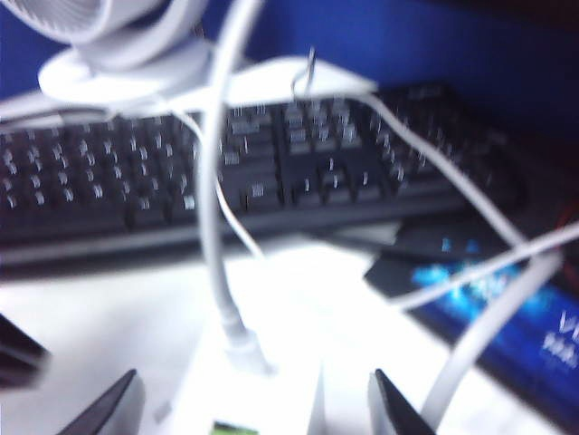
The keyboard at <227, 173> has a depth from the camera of twenty-eight centimetres.
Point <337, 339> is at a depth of twenty-two centimetres.
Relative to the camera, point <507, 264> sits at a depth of twenty-three centimetres.
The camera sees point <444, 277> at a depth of twenty-three centimetres.
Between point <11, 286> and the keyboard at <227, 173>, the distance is fifteen centimetres.
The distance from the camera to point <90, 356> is twenty-two centimetres.
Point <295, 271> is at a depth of twenty-five centimetres.
